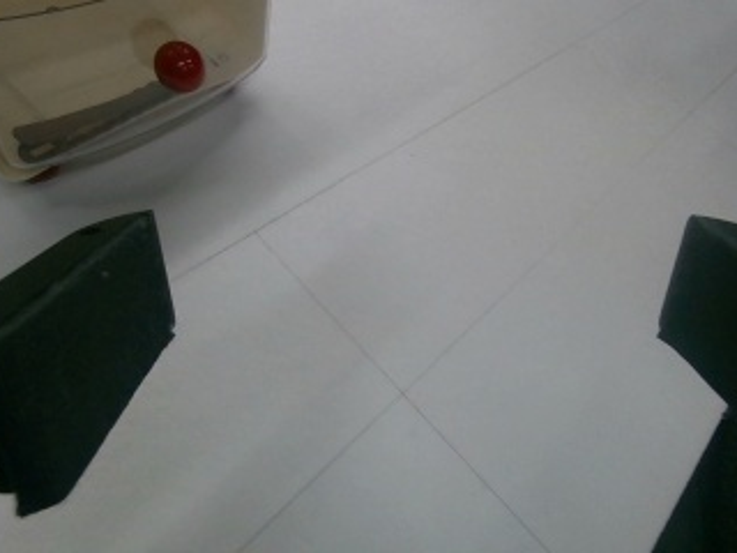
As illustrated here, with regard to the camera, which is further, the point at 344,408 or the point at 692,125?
the point at 692,125

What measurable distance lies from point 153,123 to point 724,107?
0.38 meters

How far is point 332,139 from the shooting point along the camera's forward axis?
251 mm

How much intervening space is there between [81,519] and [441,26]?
0.32 metres

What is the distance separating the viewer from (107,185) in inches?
8.25

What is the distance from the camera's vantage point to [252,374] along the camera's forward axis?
185mm

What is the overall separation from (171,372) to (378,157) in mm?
140

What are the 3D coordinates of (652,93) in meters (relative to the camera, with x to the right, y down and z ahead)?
(0.199, -0.128, 0.342)

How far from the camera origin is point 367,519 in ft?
0.56

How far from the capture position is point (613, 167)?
0.29 m

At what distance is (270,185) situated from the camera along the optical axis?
0.23m

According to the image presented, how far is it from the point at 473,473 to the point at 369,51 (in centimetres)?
23.3

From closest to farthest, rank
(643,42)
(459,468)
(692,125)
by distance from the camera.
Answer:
(459,468)
(692,125)
(643,42)

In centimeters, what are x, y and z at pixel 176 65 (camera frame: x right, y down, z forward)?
(-6.6, -7.3, 17.3)

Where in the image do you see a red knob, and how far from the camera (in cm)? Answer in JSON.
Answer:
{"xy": [178, 65], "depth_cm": 17.3}

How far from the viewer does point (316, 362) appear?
19.3cm

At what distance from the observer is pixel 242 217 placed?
0.22 metres
